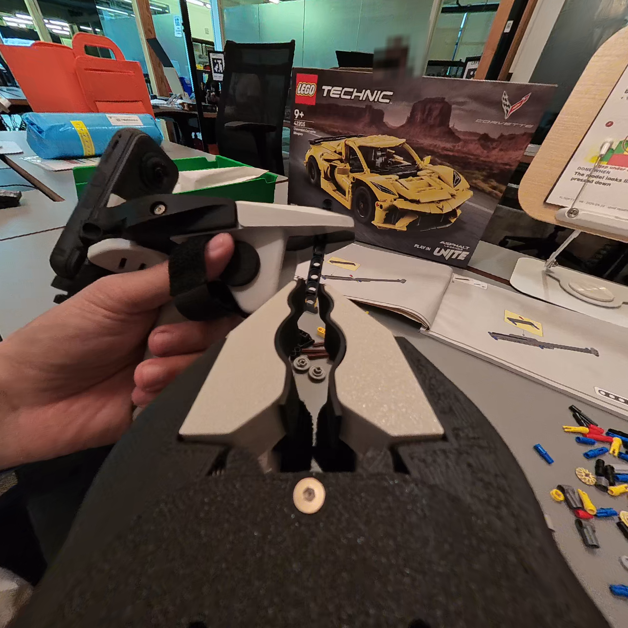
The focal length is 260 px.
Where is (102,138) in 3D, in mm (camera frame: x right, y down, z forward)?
(-698, -580, 871)

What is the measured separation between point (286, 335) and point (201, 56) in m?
6.333

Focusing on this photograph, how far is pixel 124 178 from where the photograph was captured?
17.6 cm

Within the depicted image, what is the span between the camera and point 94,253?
0.482ft

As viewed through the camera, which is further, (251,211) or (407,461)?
(251,211)

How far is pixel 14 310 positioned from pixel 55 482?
26.8cm

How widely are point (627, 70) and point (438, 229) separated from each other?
0.872 feet

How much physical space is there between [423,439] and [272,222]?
120 mm

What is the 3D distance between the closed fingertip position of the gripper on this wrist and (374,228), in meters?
0.420

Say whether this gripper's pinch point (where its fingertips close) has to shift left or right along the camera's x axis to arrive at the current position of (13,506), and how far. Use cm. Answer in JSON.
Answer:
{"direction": "left", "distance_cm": 23.7}

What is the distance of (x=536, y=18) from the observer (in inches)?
93.00

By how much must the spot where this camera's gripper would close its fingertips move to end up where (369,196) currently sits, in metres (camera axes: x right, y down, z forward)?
(0.104, -0.205, 0.343)

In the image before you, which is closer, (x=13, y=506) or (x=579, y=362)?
(x=13, y=506)

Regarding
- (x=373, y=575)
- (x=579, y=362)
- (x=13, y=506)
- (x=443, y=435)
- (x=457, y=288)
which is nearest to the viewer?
(x=373, y=575)

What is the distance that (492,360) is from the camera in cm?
31.5

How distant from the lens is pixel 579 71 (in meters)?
2.442

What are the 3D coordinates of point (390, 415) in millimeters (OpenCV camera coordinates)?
(20, 26, 68)

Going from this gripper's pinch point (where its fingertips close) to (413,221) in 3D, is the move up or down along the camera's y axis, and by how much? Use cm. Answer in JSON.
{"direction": "up", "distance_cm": 15.5}

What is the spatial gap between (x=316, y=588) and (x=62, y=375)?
0.155m

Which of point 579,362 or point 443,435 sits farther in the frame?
point 579,362

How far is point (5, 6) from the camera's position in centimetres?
391.3

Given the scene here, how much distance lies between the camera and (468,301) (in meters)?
0.403

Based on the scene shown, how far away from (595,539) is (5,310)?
2.004 ft

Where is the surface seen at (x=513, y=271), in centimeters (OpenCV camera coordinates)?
(38.0, -8.0, 50.2)

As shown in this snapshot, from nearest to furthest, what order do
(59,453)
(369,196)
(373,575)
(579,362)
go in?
(373,575) → (59,453) → (579,362) → (369,196)

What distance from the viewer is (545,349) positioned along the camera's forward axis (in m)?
0.337

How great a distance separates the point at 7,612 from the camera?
0.487 ft
